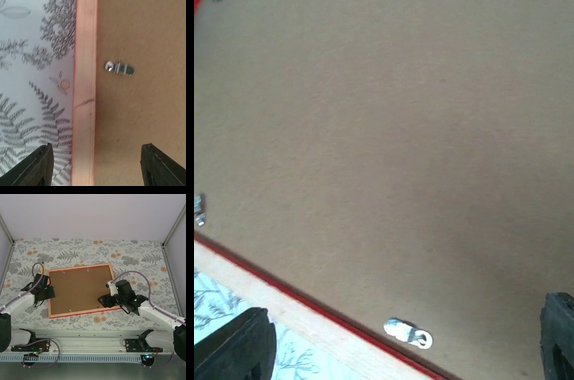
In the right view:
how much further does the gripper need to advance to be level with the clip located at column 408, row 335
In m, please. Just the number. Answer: 0.061
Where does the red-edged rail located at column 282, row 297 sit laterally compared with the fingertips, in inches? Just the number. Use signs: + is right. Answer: -2.6
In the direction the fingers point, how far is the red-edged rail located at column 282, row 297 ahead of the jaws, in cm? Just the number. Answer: 9.0
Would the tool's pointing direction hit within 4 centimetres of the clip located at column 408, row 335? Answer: no
